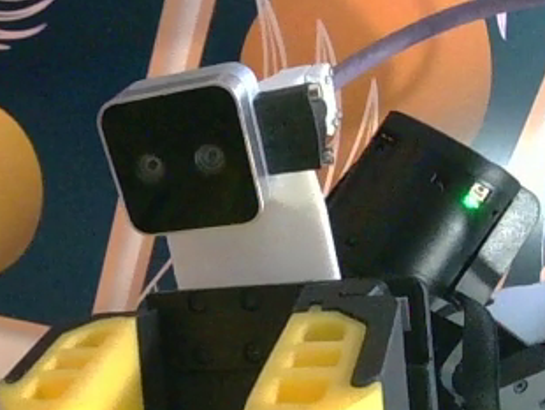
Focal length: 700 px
The surface at column 468, row 187 farther than the surface at column 67, row 407 by? No need to be exact.
12 cm

The surface at column 157, row 25 farther than the surface at column 392, row 322 by? No need to be exact.
45 cm

The surface at column 164, row 46 farther than the surface at column 236, row 257 by? No need to be exact.
40 cm

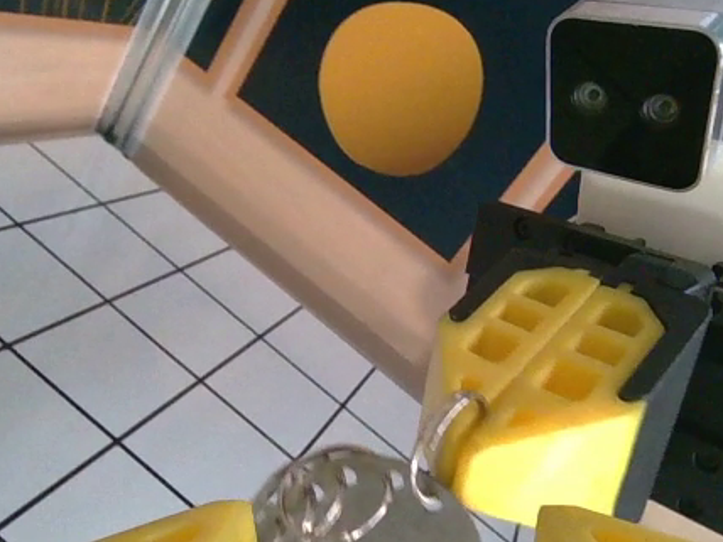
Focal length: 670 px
The surface at column 487, row 169 farther than the surface at column 129, row 466 by? No need to be exact.
26 cm

The surface at column 401, row 27 farther than the surface at column 54, row 306 by? No need to be exact.
18 cm

The surface at column 490, row 102 farther than the surface at column 671, row 31 by? No need to be exact.
53 cm

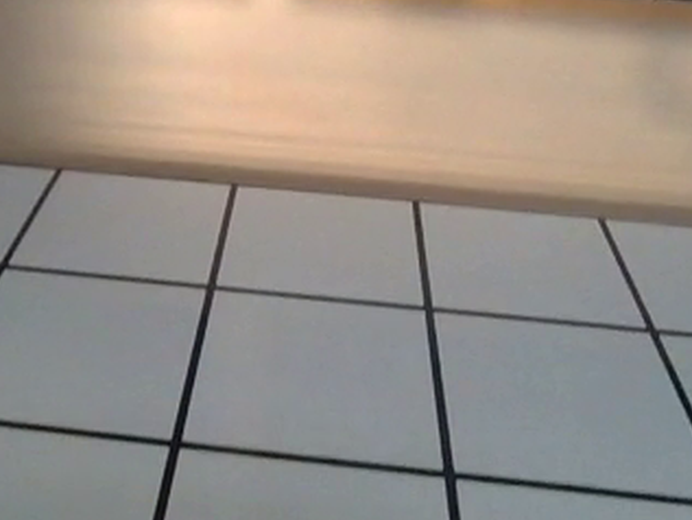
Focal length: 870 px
The surface at column 439, row 219 farther than the surface at column 627, row 396 by? No need to be exact.
10 cm

The surface at column 70, row 208 farther than the surface at column 651, row 420 by? No need to be exact.
8 cm

The surface at column 470, row 265 farther than the surface at column 151, row 365 by? No need to be exact.
9 cm

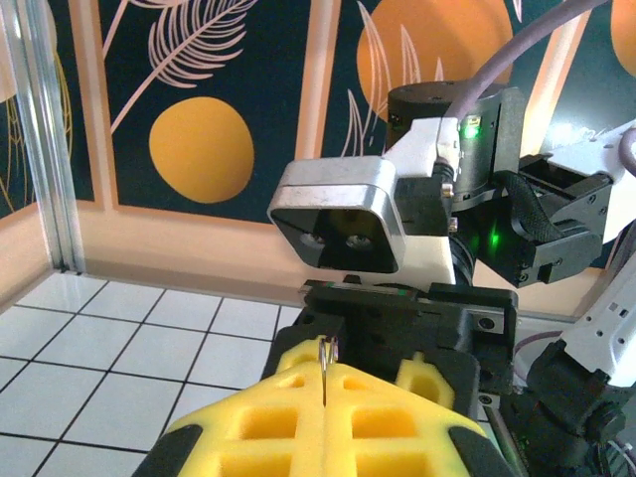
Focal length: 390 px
The surface at column 248, row 316 farther than the surface at column 462, row 139 by? No need to be exact.
46 cm

The surface at column 161, row 135 farther than the surface at column 551, row 169 by? No need to be exact.
38 cm

The surface at column 210, row 130 farther than the surface at column 466, row 301 by? No need to be exact.
48 cm

